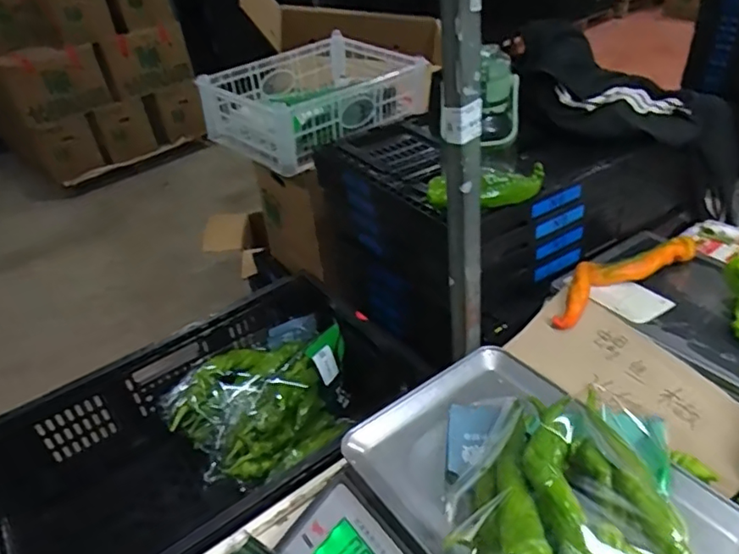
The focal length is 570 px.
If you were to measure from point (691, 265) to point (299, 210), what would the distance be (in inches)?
28.86

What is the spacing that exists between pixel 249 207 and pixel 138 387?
1834 mm

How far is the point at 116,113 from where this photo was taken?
101.92 inches

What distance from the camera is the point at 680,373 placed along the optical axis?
0.68 meters

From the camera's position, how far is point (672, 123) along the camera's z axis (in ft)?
3.04

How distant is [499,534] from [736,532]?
0.23 meters

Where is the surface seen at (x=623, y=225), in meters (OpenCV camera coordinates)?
(0.430, -0.087, 0.964)

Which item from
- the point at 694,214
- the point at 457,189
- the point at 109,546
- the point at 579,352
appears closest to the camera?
the point at 457,189

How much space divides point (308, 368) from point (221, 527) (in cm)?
36.1

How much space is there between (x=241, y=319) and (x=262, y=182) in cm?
39.0

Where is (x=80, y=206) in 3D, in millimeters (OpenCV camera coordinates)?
(-1341, -329, 2649)

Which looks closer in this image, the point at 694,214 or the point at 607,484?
the point at 607,484

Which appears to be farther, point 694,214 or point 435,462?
point 694,214

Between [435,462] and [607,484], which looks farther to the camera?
[435,462]

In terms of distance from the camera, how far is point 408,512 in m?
0.55

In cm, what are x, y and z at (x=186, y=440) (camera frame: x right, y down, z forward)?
(-31.6, 28.2, 98.5)

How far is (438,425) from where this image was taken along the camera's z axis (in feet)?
2.05

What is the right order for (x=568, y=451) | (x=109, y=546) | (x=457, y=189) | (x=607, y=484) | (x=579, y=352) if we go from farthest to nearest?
(x=109, y=546) > (x=579, y=352) > (x=457, y=189) > (x=568, y=451) > (x=607, y=484)

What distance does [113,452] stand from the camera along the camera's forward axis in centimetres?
100.3

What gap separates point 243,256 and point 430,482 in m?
1.56

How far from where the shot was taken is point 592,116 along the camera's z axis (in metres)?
0.94

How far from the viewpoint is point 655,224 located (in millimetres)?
1000

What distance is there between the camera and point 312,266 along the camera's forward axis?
131.2cm
